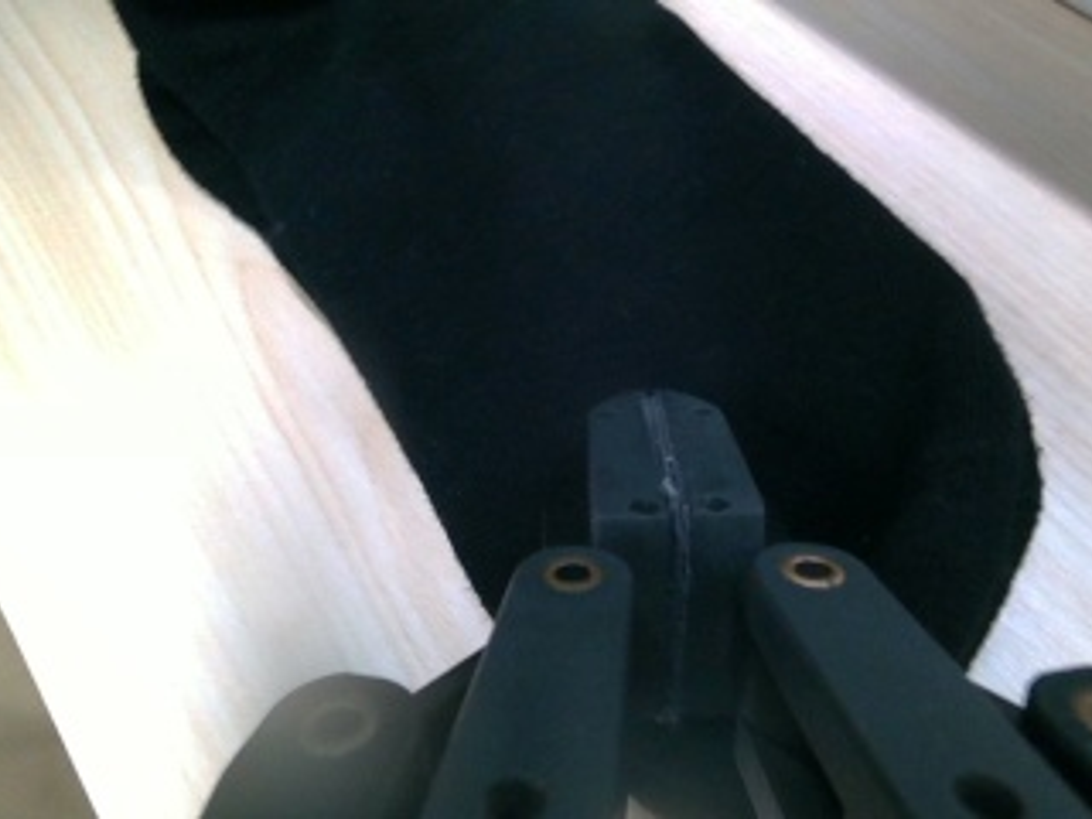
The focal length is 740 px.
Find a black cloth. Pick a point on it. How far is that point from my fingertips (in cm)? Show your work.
Where the fingertips would meet: pixel (644, 452), depth ≈ 11.2 cm
Black cloth: pixel (564, 230), depth ≈ 11.4 cm
Ahead = object depth - fingertip depth = 11.4 - 11.2 = 0.2 cm
Right of the fingertips ≈ -1.2 cm
Down from the fingertips ≈ -3.4 cm
Straight-line distance = √(ahead² + right² + down²) = √(0.2² + (-1.2)² + (-3.4)²) = 3.6 cm
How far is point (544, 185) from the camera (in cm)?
11.8
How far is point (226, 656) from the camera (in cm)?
12.2
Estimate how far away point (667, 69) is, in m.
0.124
